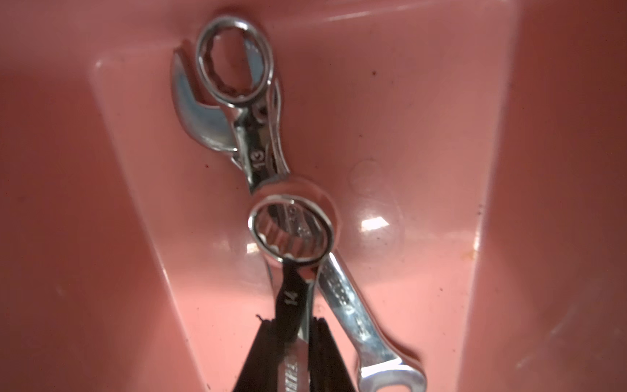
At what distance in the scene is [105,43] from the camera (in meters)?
0.068

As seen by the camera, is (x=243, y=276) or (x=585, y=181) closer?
(x=585, y=181)

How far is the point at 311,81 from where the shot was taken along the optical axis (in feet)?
0.251

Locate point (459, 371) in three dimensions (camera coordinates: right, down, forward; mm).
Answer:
(71, 80, 127)

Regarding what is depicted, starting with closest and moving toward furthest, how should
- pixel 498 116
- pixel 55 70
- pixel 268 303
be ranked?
pixel 55 70, pixel 498 116, pixel 268 303

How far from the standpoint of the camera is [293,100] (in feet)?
0.256

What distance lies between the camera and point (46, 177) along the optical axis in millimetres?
60

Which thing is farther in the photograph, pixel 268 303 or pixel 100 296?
pixel 268 303

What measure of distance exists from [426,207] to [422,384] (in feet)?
0.284

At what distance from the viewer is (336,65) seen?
7.5cm

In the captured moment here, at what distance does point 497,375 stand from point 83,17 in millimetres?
189

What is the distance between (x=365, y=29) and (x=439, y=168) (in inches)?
1.94

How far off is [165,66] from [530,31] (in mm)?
107

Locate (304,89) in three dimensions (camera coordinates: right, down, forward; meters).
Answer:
(-0.003, -0.031, 0.077)

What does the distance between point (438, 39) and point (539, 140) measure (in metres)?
0.040

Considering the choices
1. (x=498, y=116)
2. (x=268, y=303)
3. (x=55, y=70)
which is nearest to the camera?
(x=55, y=70)

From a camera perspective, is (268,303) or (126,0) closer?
(126,0)

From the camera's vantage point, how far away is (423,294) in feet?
0.357

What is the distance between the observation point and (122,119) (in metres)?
0.078

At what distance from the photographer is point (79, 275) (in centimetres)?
6.7

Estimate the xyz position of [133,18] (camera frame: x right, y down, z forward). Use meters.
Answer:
(-0.053, -0.049, 0.067)

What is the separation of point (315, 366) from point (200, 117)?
78 millimetres

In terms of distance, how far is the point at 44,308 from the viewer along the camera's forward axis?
0.058 meters
